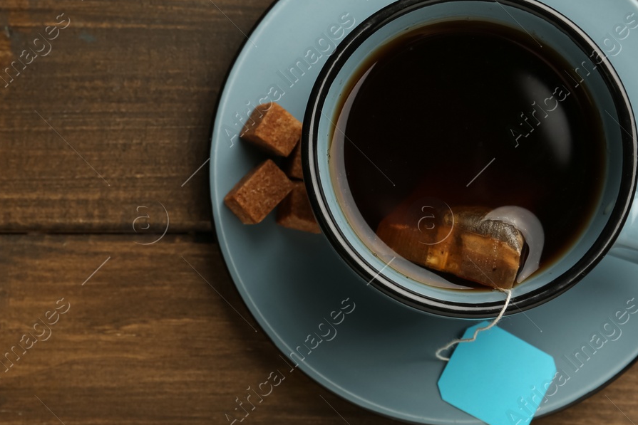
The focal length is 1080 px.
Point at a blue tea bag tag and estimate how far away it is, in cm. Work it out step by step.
Location: (497, 379)
Endpoints: (446, 366), (547, 389)
Span in pixels = sqrt((547 - 446)^2 + (389 - 366)^2) = 104 px
Actual span ≈ 3.2 cm
Distance from the camera = focal length * actual span / span in pixels = 1080 * 3.2 / 104 = 33.2 cm
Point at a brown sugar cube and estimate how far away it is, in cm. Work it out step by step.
Location: (256, 194)
Endpoints: (237, 213), (279, 171)
Span in pixels = sqrt((279 - 237)^2 + (213 - 171)^2) = 59 px
Actual span ≈ 1.8 cm
Distance from the camera = focal length * actual span / span in pixels = 1080 * 1.8 / 59 = 32.9 cm
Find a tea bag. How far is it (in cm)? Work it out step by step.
Location: (456, 240)
Endpoints: (382, 221), (538, 253)
Span in pixels = sqrt((538 - 382)^2 + (253 - 221)^2) = 159 px
Actual span ≈ 4.6 cm
Distance from the camera = focal length * actual span / span in pixels = 1080 * 4.6 / 159 = 31.2 cm
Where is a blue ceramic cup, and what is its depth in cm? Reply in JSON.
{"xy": [612, 206], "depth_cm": 29.2}
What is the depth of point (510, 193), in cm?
31.8
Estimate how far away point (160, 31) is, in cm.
36.5
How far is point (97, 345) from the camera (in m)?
0.363
